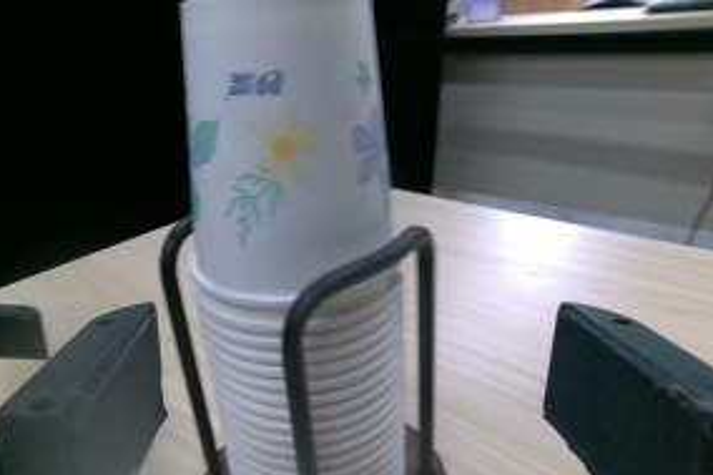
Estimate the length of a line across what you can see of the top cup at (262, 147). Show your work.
True size: about 5.6 cm
Opposite edges: (192, 152), (385, 140)
Size in pixels = sqrt((385 - 192)^2 + (152 - 140)^2) = 193 px
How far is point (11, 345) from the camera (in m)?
0.24
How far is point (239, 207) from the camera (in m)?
0.15
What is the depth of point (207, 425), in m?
0.22
